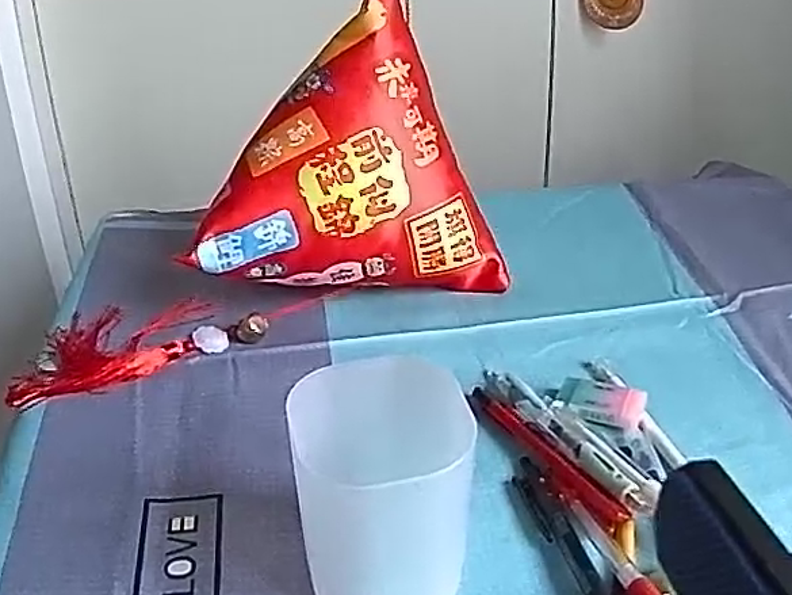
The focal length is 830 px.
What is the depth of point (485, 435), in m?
0.427
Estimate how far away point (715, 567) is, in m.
0.089
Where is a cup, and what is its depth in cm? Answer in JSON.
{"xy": [383, 488], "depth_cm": 27.9}
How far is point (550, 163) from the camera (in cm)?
88.0
